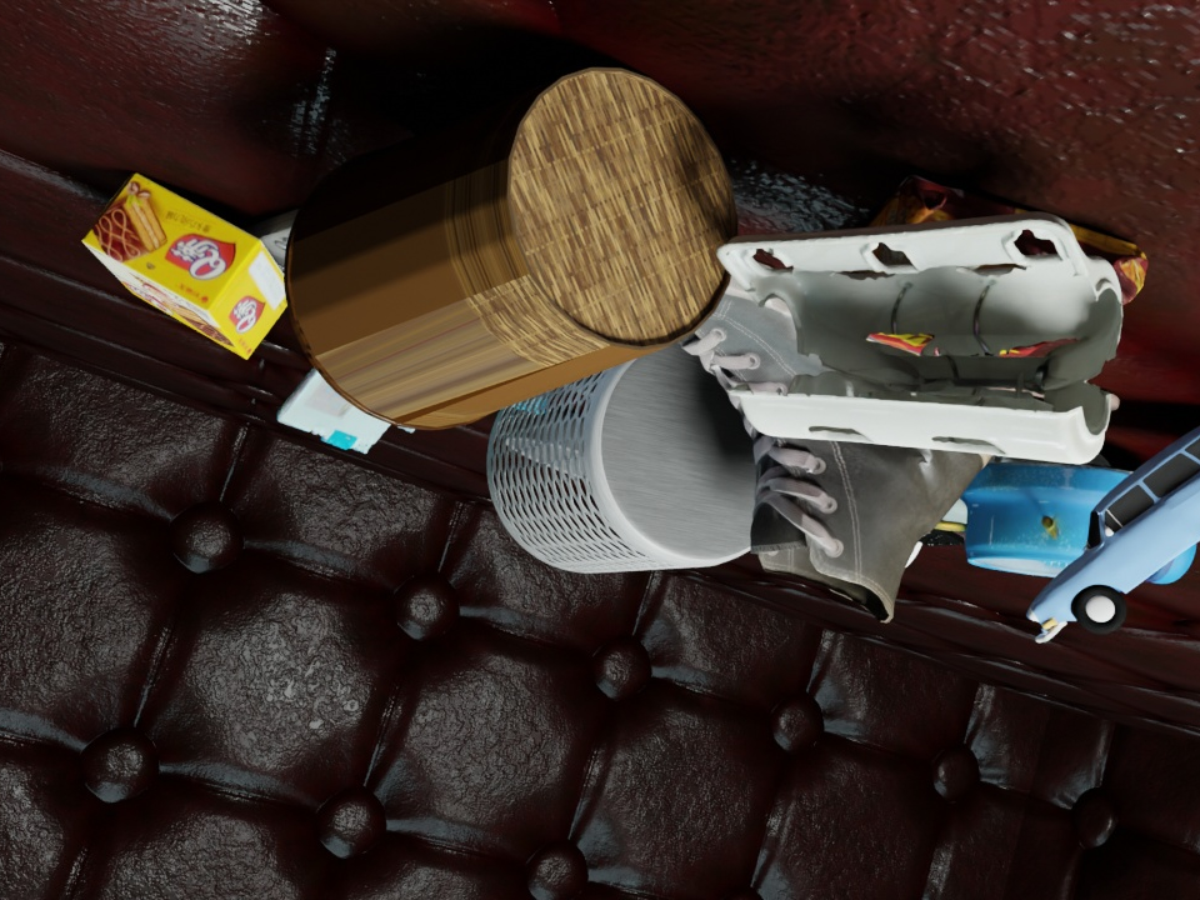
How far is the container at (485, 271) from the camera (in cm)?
47.0
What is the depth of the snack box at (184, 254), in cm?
77.5
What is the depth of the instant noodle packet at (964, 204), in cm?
46.2
